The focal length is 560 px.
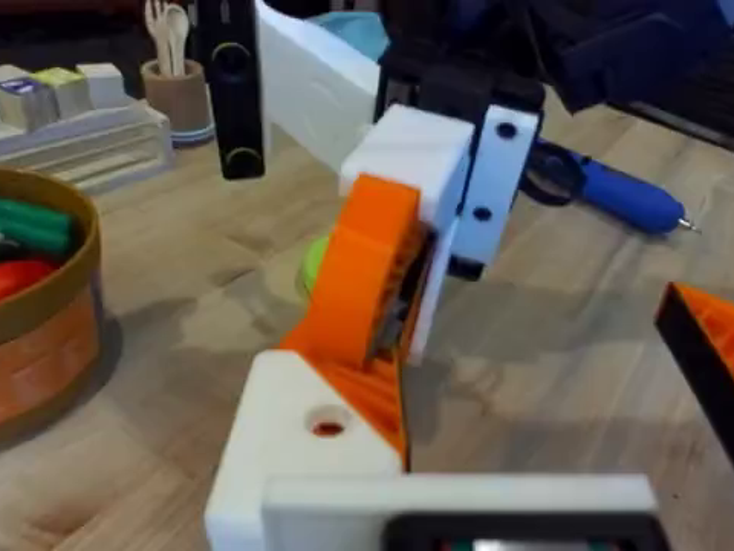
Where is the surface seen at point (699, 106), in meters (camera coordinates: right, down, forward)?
(0.955, -0.485, 1.552)

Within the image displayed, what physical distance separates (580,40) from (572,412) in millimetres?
238

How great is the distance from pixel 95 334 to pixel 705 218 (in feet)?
2.086

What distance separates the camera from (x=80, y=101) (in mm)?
495

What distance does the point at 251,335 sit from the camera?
1.268 feet

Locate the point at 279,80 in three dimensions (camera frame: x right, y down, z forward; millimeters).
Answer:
(-44, -98, 285)

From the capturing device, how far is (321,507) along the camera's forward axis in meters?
0.089

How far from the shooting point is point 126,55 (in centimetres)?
223.1

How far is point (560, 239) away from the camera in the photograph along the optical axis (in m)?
0.547

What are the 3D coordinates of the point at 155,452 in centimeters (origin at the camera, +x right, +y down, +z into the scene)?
(-11.5, 9.6, 30.8)

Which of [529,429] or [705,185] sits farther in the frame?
[705,185]

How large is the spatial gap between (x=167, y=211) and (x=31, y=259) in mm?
175

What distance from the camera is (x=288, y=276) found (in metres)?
0.443

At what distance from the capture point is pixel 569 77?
0.813 feet

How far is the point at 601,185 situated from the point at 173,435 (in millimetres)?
487

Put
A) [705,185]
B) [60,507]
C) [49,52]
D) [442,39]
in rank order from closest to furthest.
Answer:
[442,39], [60,507], [705,185], [49,52]

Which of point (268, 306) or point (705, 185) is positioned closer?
point (268, 306)

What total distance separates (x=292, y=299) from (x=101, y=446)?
6.38 inches

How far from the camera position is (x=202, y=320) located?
1.288ft

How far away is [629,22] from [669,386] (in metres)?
0.278

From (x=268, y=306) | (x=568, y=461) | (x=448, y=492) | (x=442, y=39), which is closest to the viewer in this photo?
(x=448, y=492)

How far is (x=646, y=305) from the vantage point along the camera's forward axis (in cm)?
47.8

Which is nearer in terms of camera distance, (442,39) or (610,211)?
(442,39)
